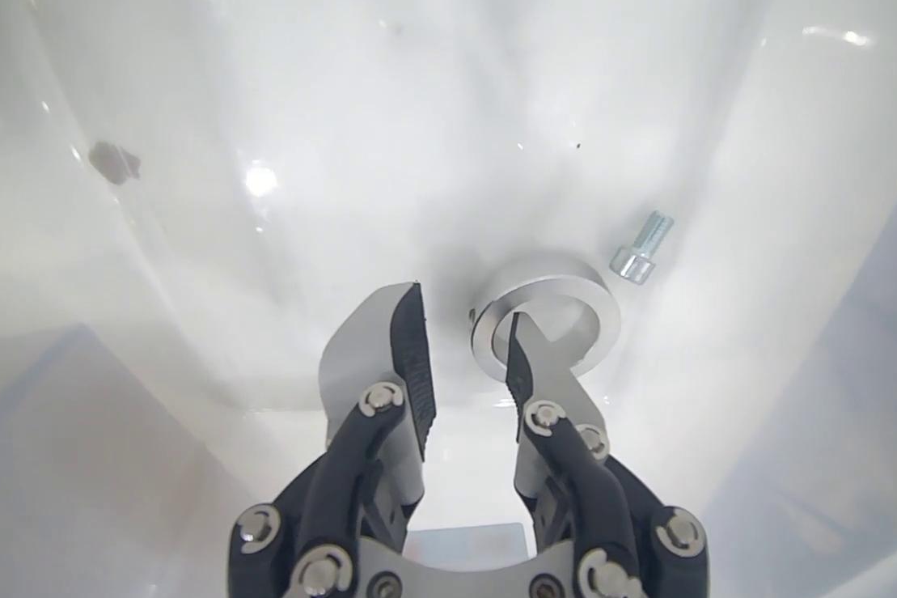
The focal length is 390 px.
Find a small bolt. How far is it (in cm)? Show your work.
Position in the image: (643, 250)
Edges: (623, 279), (665, 215)
Span in the image = √((665 − 623)² + (279 − 215)²) = 77 px
True span ≈ 2.3 cm
Distance = focal length × true span ÷ span in the image = 390 × 2.3 ÷ 77 = 11.6 cm
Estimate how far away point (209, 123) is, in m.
0.099
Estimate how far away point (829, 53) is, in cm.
9.1
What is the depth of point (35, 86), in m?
0.084
